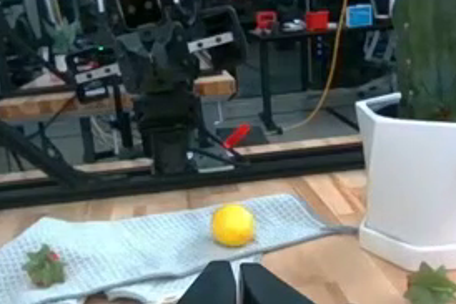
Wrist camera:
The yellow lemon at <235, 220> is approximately 4.3 cm in width.
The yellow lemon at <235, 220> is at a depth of 55.9 cm.
